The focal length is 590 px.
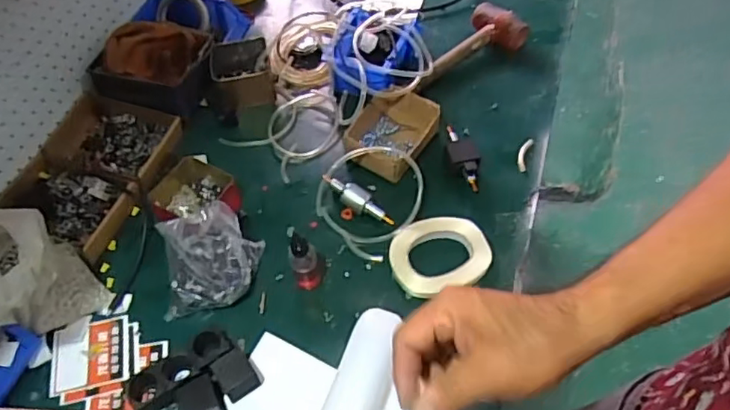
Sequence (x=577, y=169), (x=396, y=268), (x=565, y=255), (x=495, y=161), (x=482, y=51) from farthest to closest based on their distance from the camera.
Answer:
(x=577, y=169), (x=565, y=255), (x=482, y=51), (x=495, y=161), (x=396, y=268)

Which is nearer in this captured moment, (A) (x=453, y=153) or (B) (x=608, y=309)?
(B) (x=608, y=309)

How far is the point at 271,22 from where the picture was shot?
1.138 metres

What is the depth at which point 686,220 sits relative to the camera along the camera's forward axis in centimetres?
40.5

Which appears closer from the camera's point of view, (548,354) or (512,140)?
(548,354)

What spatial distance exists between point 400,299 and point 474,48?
0.502 m

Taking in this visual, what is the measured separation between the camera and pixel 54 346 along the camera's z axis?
0.755 metres

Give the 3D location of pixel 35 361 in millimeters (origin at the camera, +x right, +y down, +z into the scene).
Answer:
(-423, 201, 739)

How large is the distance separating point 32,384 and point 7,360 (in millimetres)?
45

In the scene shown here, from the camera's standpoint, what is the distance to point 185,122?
94.6 cm

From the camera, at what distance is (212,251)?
2.531ft

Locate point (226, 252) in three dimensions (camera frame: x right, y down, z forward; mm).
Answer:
(-181, 61, 761)

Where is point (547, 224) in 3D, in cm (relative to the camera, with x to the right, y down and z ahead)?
(51.6, 5.4, 171.2)

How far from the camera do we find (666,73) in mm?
2193

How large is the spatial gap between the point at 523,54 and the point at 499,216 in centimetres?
36.8

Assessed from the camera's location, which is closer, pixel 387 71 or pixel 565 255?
pixel 387 71

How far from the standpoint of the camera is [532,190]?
2.915ft

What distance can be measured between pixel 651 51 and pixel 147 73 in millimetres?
1984

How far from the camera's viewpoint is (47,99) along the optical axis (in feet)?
2.857

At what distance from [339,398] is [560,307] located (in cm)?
30.9

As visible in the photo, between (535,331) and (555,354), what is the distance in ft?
0.060

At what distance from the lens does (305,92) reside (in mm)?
1005

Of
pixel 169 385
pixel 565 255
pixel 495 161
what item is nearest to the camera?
pixel 169 385
